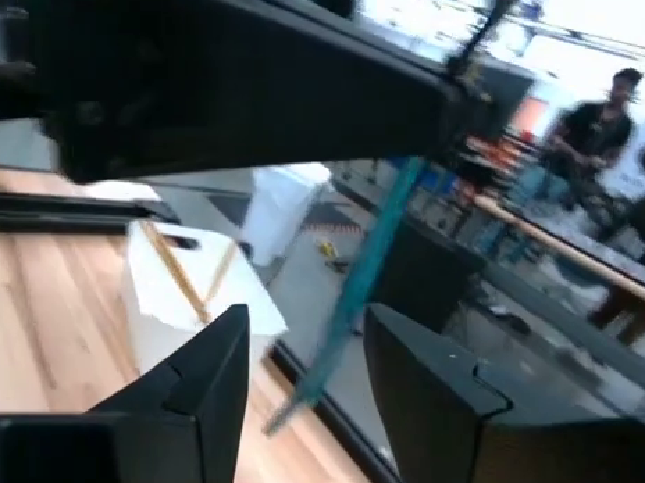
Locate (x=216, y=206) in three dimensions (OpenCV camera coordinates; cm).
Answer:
(-72.3, -24.0, 299.5)

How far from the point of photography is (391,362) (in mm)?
91

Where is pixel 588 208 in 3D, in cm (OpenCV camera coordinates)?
(154.6, -19.1, 281.8)

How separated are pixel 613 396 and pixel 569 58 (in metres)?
2.922

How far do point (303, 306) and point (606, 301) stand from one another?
1.519m

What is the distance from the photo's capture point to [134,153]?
4.04 inches

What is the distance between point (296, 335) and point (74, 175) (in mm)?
2062

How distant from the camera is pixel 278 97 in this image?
88 millimetres

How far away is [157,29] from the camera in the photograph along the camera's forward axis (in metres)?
0.091

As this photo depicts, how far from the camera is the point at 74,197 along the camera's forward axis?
2.042 feet

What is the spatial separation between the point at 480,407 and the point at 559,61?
478.2 centimetres

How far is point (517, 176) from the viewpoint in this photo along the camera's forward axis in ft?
9.531

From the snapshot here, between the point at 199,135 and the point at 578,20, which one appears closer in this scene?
the point at 199,135

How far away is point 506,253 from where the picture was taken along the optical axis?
2.787 metres

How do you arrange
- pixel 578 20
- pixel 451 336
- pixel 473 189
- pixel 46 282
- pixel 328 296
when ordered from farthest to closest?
pixel 578 20 > pixel 473 189 > pixel 451 336 > pixel 328 296 > pixel 46 282

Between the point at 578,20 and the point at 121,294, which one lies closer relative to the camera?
the point at 121,294

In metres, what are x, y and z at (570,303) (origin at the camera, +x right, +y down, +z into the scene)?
(1.278, 0.322, 2.489)

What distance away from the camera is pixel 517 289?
253.0 centimetres

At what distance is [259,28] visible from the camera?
0.277 ft

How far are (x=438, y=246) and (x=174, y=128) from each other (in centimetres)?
234.1

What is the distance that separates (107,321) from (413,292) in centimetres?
208.5

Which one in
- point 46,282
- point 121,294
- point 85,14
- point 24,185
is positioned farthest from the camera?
point 24,185

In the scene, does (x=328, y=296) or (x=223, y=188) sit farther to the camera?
(x=223, y=188)
